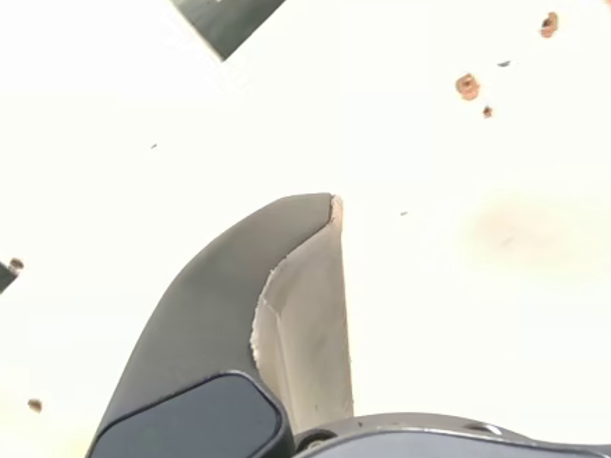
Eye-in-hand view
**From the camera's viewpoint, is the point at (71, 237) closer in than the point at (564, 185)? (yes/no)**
No

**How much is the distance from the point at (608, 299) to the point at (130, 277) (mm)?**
253 millimeters

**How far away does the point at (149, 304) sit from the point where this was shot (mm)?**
306 millimeters

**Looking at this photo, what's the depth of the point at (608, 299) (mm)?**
269 millimeters

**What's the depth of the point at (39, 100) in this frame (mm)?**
264 millimeters

